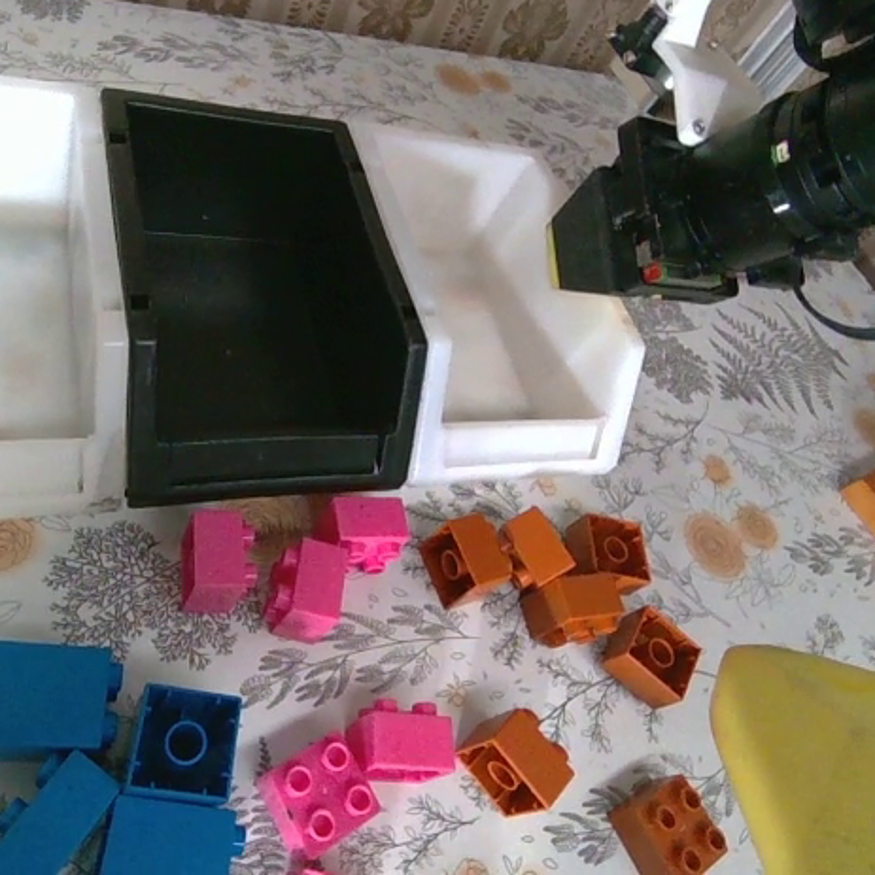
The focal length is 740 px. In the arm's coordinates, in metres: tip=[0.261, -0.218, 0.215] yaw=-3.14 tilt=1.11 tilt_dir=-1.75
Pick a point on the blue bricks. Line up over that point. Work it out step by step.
Blue bricks: at (174, 741)
Spot straight below the gripper: (154, 843)
Gap right in the image ~ 0.001 m
Gap up in the image ~ 0.028 m
Image right, in the arm's axes = (cos(yaw), sin(yaw)) = (cos(-3.14), sin(-3.14)) = (-1.000, -0.002)
Image up, in the arm's axes = (-sin(yaw), cos(yaw)) = (0.002, -1.000)
Move = gap right * image right + gap up * image up = 0.001 * (-1.000, -0.002) + 0.028 * (0.002, -1.000) = (-0.001, -0.028) m
New position = tip + move = (0.261, -0.218) + (-0.001, -0.028) = (0.260, -0.246) m
Distance to move = sqrt((-0.001)**2 + (-0.028)**2) = 0.028 m
Lined up already (within 0.02 m)? 0.028 >= 0.02, so no
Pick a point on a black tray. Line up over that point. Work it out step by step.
Black tray: at (261, 463)
Spot straight below the gripper: (154, 843)
Gap right in the image ~ 0.023 m
Gap up in the image ~ 0.134 m
Image right, in the arm's axes = (cos(yaw), sin(yaw)) = (cos(-3.14), sin(-3.14)) = (-1.000, -0.002)
Image up, in the arm's axes = (-sin(yaw), cos(yaw)) = (0.002, -1.000)
Move = gap right * image right + gap up * image up = 0.023 * (-1.000, -0.002) + 0.134 * (0.002, -1.000) = (-0.023, -0.134) m
New position = tip + move = (0.261, -0.218) + (-0.023, -0.134) = (0.238, -0.352) m
Distance to move = sqrt((-0.023)**2 + (-0.134)**2) = 0.136 m
Lined up already (within 0.02 m)? 0.136 >= 0.02, so no
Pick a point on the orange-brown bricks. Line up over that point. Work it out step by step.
Orange-brown bricks: at (543, 575)
Spot straight below the gripper: (154, 843)
Gap right in the image ~ 0.154 m
Gap up in the image ~ 0.108 m
Image right, in the arm's axes = (cos(yaw), sin(yaw)) = (cos(-3.14), sin(-3.14)) = (-1.000, -0.002)
Image up, in the arm's axes = (-sin(yaw), cos(yaw)) = (0.002, -1.000)
Move = gap right * image right + gap up * image up = 0.154 * (-1.000, -0.002) + 0.108 * (0.002, -1.000) = (-0.154, -0.108) m
New position = tip + move = (0.261, -0.218) + (-0.154, -0.108) = (0.107, -0.326) m
Distance to move = sqrt((-0.154)**2 + (-0.108)**2) = 0.188 m
Lined up already (within 0.02 m)? 0.188 >= 0.02, so no
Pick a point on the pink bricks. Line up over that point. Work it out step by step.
Pink bricks: at (305, 583)
Spot straight below the gripper: (154, 843)
Gap right in the image ~ 0.045 m
Gap up in the image ~ 0.090 m
Image right, in the arm's axes = (cos(yaw), sin(yaw)) = (cos(-3.14), sin(-3.14)) = (-1.000, -0.002)
Image up, in the arm's axes = (-sin(yaw), cos(yaw)) = (0.002, -1.000)
Move = gap right * image right + gap up * image up = 0.045 * (-1.000, -0.002) + 0.090 * (0.002, -1.000) = (-0.045, -0.090) m
New position = tip + move = (0.261, -0.218) + (-0.045, -0.090) = (0.216, -0.308) m
Distance to move = sqrt((-0.045)**2 + (-0.090)**2) = 0.101 m
Lined up already (within 0.02 m)? 0.101 >= 0.02, so no
